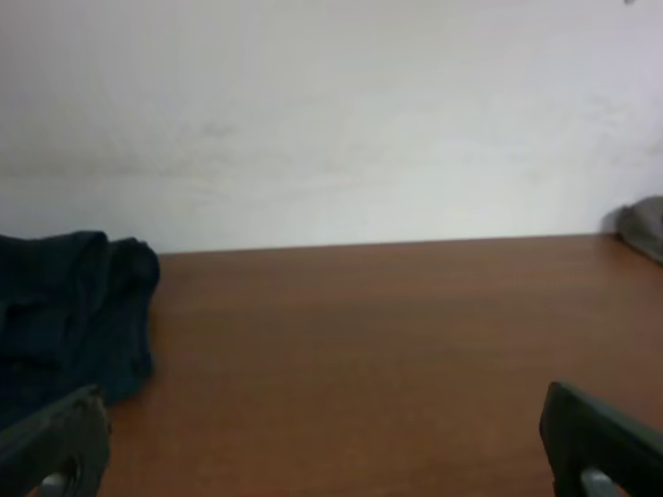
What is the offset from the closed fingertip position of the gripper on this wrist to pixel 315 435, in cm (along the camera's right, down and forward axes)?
(-1.1, 11.3, 25.5)

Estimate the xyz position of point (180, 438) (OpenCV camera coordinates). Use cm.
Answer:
(-11.7, 14.7, 34.4)

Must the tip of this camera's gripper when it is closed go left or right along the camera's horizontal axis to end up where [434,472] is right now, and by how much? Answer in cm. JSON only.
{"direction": "right", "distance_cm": 7.6}

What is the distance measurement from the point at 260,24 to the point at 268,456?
1.487 ft

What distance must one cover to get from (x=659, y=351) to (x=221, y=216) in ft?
1.740

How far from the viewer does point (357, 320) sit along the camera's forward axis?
1.606 ft

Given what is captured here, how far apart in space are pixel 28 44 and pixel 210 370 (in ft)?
1.347

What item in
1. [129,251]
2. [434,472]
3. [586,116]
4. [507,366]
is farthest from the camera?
[586,116]

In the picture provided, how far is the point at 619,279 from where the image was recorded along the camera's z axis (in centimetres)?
58.8

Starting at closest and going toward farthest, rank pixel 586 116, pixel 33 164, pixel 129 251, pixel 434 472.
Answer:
1. pixel 434 472
2. pixel 129 251
3. pixel 33 164
4. pixel 586 116

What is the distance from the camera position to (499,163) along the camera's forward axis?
641 millimetres

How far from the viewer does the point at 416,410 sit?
1.237ft

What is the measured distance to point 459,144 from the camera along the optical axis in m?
0.619

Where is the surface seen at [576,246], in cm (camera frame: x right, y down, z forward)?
(37.1, -0.3, 67.6)

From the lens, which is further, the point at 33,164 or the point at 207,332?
the point at 33,164

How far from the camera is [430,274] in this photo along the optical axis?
23.07 inches

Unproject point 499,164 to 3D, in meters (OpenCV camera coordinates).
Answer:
(0.240, -0.120, 0.642)

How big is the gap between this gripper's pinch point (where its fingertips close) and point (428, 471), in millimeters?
272

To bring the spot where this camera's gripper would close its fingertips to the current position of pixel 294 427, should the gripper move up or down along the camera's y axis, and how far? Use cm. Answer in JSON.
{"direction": "down", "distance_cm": 10.9}

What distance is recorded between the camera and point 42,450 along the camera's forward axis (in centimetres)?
7.3

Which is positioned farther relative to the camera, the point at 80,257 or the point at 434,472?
the point at 80,257

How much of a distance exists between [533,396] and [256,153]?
1.375 ft

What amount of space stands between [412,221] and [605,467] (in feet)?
1.952

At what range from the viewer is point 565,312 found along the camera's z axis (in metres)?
0.515

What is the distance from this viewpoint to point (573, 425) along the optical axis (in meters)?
0.083

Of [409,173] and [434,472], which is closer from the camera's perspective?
[434,472]

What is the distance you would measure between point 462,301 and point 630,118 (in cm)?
38.8
